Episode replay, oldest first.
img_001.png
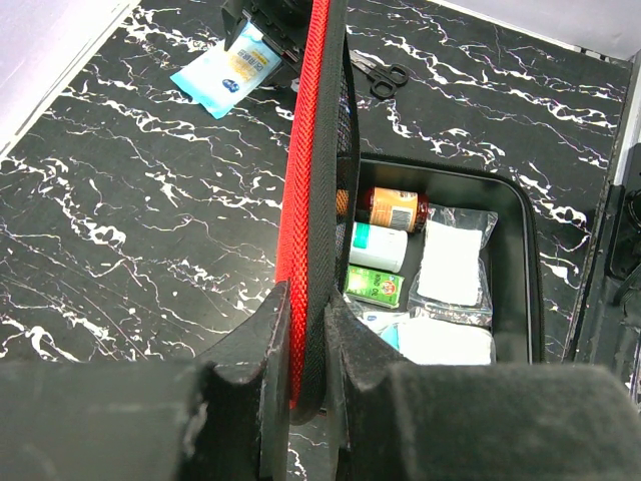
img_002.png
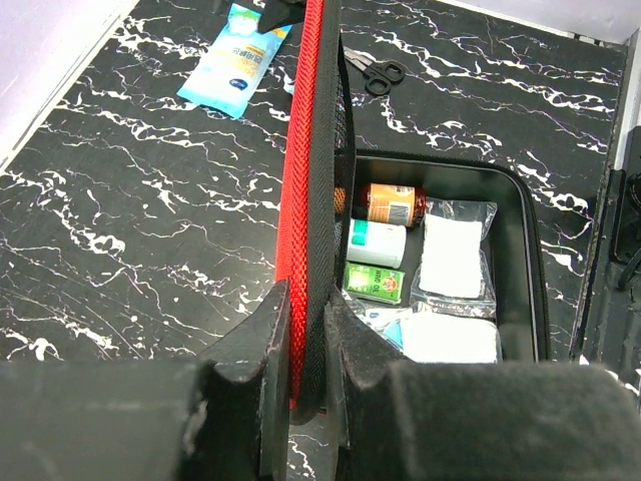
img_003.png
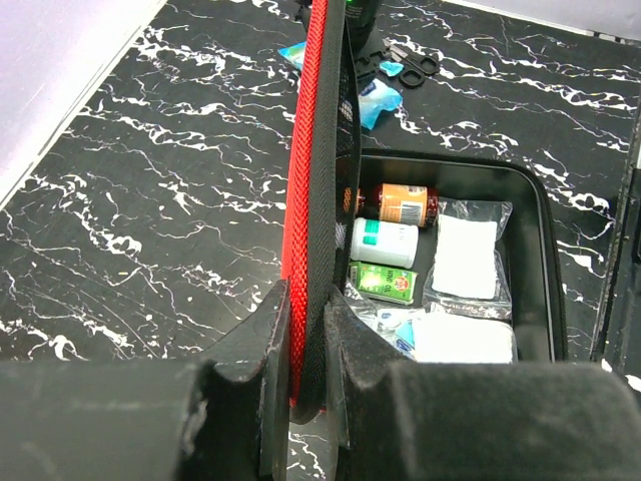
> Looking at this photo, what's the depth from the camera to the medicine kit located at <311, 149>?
13.5 cm
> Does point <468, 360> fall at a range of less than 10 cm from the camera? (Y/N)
N
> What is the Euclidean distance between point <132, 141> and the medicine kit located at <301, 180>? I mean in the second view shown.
45.6 cm
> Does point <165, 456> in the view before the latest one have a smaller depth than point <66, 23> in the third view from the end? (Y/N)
Y
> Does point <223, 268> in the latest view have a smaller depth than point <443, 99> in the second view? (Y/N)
Y
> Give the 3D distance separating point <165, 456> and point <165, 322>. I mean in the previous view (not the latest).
42.5 cm
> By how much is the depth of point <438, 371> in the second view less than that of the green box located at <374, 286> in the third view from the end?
37.7 cm
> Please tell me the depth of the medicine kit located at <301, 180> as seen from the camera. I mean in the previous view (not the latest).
13.1 cm
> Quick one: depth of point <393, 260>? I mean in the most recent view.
40.6 cm
